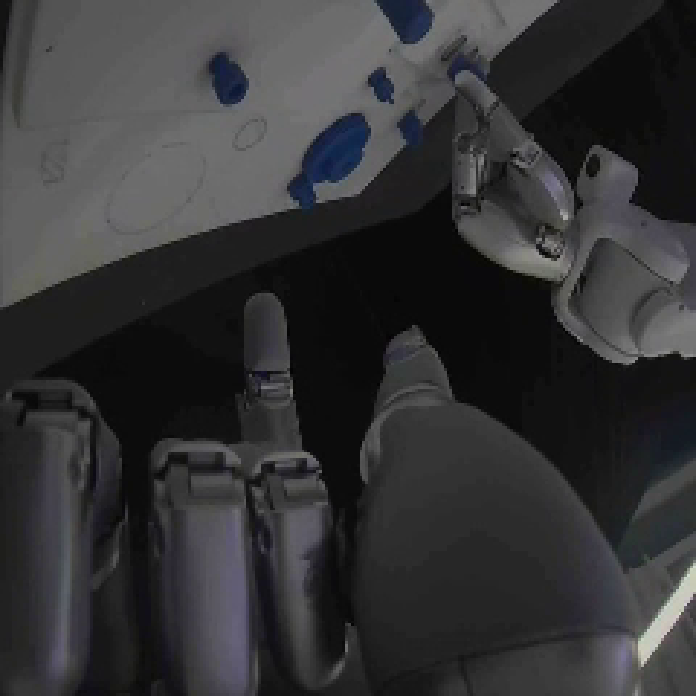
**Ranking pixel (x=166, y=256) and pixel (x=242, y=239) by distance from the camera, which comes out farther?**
Pixel (x=242, y=239) is farther.

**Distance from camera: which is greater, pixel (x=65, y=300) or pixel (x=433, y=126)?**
Pixel (x=433, y=126), I'd say.

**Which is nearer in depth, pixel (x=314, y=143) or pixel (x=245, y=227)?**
Pixel (x=314, y=143) sits closer.

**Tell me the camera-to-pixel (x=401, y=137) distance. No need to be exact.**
It's about 0.40 metres away.

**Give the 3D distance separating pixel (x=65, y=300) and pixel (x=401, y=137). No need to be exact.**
Straight line: 0.34 metres.

